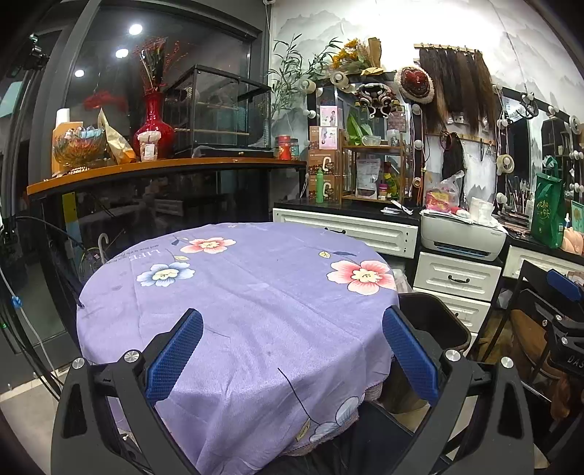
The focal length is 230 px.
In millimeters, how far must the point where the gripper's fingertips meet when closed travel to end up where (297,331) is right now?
178

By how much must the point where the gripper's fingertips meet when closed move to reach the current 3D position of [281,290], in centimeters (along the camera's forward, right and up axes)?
(26.5, -2.0, -4.7)

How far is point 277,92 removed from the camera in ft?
4.59

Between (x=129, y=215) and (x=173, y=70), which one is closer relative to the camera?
(x=173, y=70)

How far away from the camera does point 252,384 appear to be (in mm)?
201

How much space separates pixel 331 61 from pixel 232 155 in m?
0.94

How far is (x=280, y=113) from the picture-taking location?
1.50 metres

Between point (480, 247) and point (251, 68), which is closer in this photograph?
point (480, 247)

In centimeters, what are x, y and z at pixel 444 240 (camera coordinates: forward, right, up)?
(78.4, 63.2, 1.9)

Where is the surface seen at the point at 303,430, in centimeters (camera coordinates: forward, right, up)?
(21.3, 1.3, -23.4)

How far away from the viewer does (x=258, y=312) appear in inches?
12.97

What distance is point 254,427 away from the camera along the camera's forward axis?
187 millimetres

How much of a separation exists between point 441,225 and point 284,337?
81.3 cm

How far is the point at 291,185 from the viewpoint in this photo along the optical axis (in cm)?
165.1

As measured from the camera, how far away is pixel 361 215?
3.316 ft

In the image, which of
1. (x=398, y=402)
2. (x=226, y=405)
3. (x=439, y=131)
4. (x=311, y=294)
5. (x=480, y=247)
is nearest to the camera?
(x=226, y=405)

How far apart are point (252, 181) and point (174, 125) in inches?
34.13

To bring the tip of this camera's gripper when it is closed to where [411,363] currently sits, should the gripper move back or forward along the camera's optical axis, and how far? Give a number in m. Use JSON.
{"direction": "back", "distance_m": 0.056}

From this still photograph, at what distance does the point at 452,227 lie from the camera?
738 millimetres

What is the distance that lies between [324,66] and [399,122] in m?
0.65

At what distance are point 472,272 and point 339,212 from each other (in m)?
0.71

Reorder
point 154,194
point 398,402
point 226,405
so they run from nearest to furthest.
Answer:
point 226,405 < point 398,402 < point 154,194

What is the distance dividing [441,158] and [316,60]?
106.5cm

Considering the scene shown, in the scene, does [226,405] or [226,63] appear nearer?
[226,405]

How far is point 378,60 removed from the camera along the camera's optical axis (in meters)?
0.96

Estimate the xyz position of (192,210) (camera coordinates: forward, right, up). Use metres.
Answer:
(1.791, -0.870, 0.298)

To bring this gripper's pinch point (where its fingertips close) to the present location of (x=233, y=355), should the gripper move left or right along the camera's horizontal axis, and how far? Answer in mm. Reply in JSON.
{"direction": "left", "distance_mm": 71}
